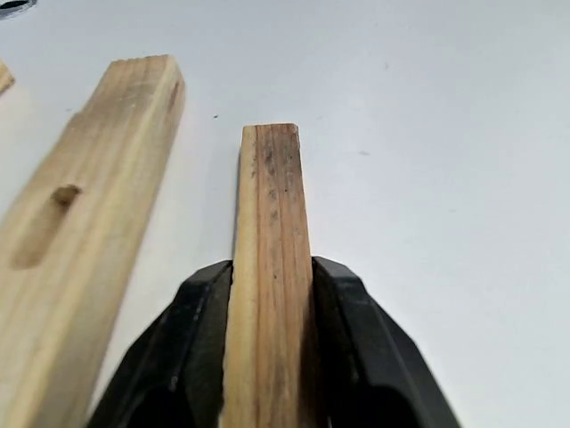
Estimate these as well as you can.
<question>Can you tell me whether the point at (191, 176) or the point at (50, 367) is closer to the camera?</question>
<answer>The point at (50, 367).</answer>
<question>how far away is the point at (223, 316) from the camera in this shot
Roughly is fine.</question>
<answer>8 cm.</answer>
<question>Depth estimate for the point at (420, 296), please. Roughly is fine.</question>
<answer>9 cm.</answer>
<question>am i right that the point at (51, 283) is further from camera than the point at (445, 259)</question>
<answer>No.</answer>
